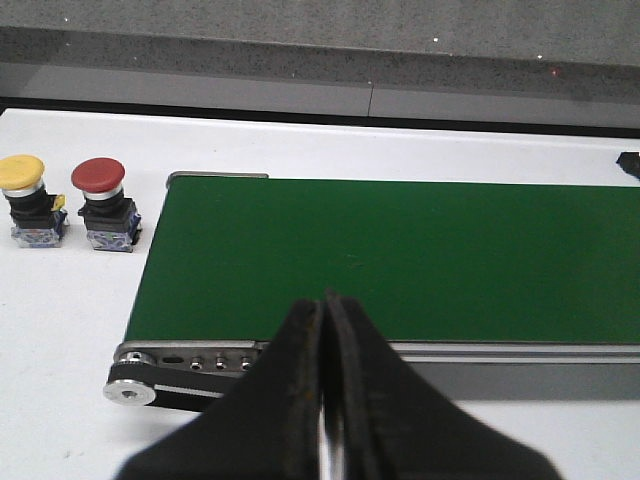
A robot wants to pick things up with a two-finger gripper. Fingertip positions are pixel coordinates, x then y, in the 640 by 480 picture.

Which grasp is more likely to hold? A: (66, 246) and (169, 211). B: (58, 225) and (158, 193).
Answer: B

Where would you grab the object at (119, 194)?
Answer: [[66, 211], [144, 191]]

